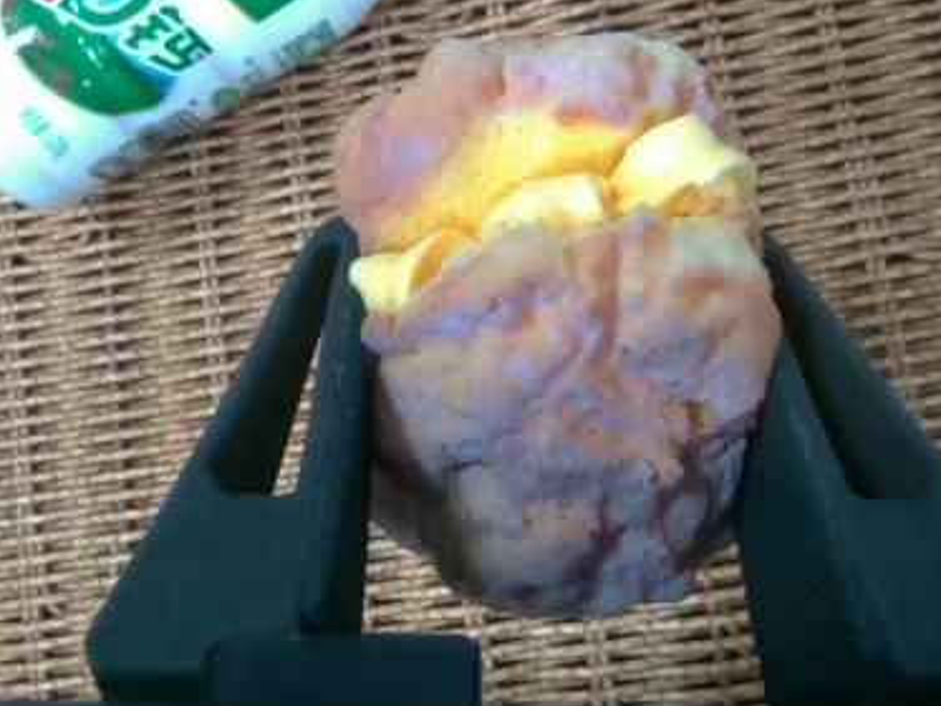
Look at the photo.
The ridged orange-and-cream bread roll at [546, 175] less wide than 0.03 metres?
no
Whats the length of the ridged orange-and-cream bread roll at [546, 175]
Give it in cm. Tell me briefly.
Tip to tip, the ridged orange-and-cream bread roll at [546, 175] measures about 7.8 centimetres.
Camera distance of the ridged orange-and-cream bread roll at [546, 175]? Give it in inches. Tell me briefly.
The ridged orange-and-cream bread roll at [546, 175] has a depth from the camera of 4.3 inches.
